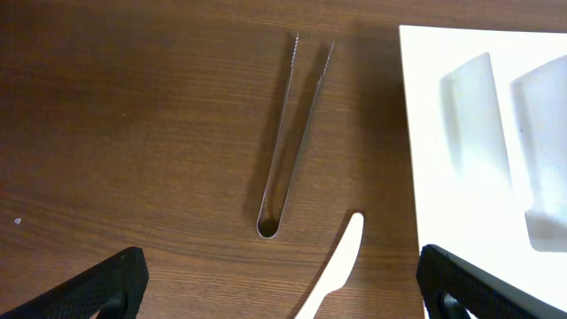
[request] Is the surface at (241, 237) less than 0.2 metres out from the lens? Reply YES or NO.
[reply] NO
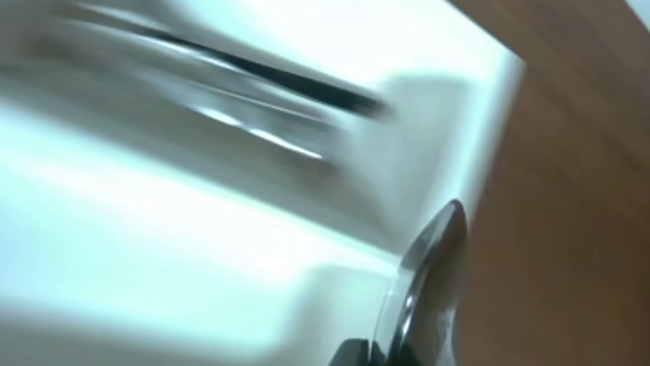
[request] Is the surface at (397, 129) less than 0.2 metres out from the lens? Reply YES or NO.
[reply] NO
